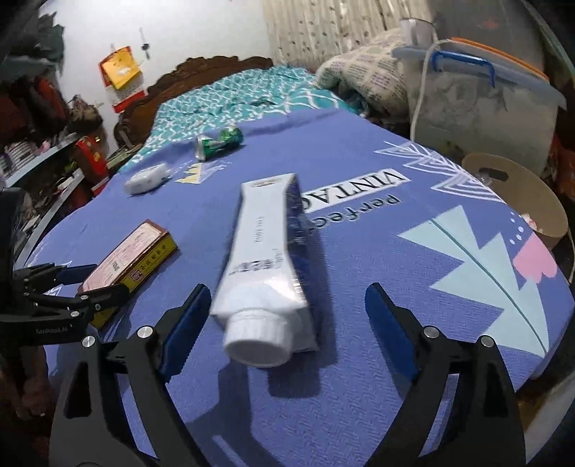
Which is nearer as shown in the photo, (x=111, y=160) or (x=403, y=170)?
(x=403, y=170)

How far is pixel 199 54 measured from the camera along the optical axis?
1.556 metres

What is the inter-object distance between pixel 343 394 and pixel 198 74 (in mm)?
2421

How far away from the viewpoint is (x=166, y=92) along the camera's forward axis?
1.605 meters

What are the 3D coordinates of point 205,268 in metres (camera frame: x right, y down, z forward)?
(-0.069, 0.032, 0.176)

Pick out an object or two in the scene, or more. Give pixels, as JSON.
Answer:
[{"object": "round cardboard tub", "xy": [521, 194]}]

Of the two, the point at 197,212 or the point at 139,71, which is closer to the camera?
the point at 197,212

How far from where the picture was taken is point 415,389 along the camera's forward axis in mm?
42

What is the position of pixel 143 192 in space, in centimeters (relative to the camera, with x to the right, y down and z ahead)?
(-28.7, -7.7, 37.2)

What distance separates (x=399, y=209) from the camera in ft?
0.607

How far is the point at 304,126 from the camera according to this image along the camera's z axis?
457mm

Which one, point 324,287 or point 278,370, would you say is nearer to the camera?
point 278,370

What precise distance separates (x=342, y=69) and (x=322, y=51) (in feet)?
3.965

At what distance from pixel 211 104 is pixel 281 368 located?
172.3 cm

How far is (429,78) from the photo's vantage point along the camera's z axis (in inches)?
13.25

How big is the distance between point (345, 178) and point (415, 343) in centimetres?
21.0

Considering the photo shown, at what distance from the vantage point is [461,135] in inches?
13.96

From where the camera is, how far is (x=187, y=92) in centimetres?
165.4
